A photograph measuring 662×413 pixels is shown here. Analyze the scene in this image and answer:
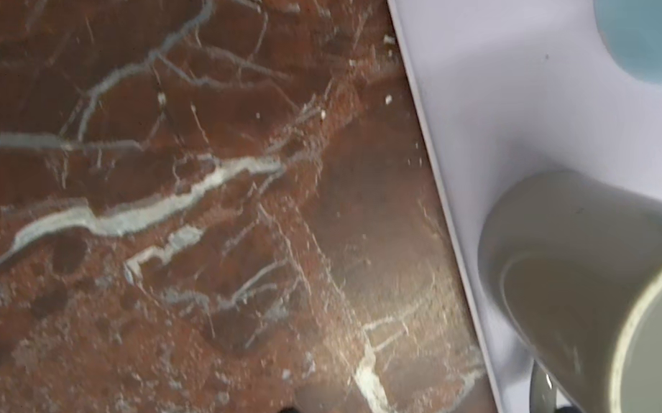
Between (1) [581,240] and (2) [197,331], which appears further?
(2) [197,331]

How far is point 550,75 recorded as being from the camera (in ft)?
0.712

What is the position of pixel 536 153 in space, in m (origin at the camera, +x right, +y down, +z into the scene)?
(0.102, -0.024, 0.224)

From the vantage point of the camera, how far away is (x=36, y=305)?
0.802 feet

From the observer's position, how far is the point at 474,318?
23.2 cm

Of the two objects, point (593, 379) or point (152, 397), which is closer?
point (593, 379)

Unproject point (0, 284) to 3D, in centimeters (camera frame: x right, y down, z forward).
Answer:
(-13.6, 2.9, 24.3)

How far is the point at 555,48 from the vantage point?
0.215m

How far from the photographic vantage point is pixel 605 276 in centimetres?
13.3

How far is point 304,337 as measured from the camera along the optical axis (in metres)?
0.246

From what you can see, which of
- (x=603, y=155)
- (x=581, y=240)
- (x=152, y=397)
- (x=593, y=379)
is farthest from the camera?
(x=152, y=397)

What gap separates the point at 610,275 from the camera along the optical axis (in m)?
0.131

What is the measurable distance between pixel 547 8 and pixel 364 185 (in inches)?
4.69

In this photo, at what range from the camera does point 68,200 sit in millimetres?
236

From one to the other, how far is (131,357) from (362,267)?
10.9cm

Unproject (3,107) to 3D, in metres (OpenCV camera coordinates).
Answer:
(-0.131, -0.040, 0.229)

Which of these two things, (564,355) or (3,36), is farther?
(3,36)

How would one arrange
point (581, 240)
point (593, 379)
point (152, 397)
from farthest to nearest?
point (152, 397), point (581, 240), point (593, 379)

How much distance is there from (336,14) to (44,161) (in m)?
0.137

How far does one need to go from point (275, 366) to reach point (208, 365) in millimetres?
30

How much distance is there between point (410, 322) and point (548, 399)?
8.4cm

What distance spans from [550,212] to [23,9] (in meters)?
0.229

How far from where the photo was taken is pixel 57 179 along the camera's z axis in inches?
9.23
